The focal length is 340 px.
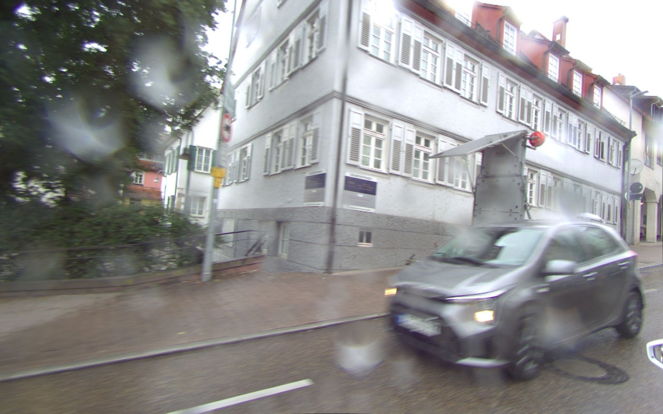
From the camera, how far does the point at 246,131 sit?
13539 mm

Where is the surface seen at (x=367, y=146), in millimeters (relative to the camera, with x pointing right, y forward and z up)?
(915, 9204, 1654)

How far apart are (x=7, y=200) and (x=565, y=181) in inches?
760

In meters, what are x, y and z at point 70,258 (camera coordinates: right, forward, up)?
(-5.34, 6.90, -0.96)

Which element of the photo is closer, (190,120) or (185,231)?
(185,231)

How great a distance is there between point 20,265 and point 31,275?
0.58m

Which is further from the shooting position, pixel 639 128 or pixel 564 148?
pixel 639 128

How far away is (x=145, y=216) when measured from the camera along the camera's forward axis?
23.2 feet

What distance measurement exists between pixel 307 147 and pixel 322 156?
1202 mm

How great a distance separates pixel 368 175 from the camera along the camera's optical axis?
9023mm

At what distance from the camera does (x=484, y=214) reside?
28.4 ft

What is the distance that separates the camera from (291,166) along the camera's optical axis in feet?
32.4

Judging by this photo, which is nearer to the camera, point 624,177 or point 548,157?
point 548,157

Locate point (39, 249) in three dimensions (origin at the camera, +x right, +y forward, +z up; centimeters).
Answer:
(-591, 682, -77)

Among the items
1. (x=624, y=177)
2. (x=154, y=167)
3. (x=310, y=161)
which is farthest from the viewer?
(x=154, y=167)

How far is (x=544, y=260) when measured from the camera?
366cm

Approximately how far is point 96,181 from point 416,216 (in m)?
8.19

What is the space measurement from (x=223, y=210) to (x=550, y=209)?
563 inches

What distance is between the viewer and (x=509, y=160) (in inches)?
321

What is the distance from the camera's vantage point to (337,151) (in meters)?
8.33

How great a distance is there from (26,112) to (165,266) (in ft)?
11.7

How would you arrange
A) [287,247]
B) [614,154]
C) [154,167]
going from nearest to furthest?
[287,247] < [614,154] < [154,167]

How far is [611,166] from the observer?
18289 mm
